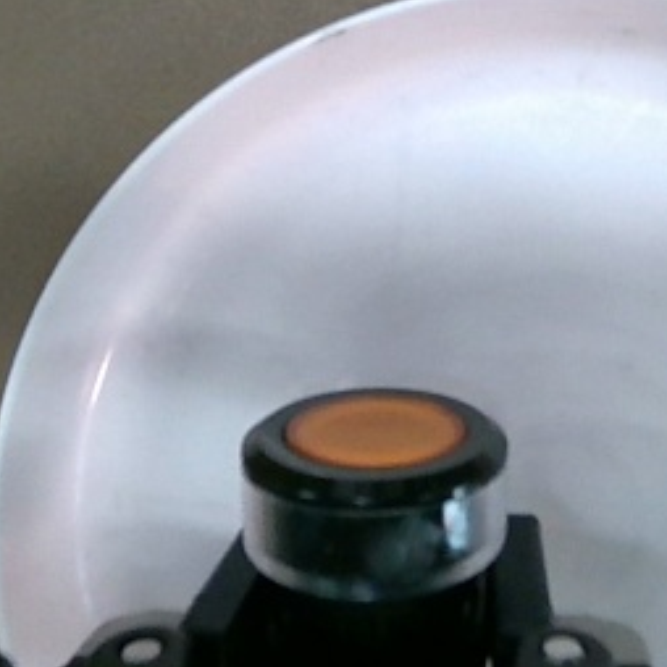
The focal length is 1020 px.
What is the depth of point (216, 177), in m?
0.16
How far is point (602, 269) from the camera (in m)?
0.17
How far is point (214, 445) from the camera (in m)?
0.17
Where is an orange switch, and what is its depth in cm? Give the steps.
Location: (371, 481)
Endpoints: (242, 496), (500, 496)
Size in pixels = 500 - 242 = 258 px
Physical size ~ 3.3 cm
Depth = focal length * physical size / size in pixels = 1020 * 3.3 / 258 = 13.0 cm
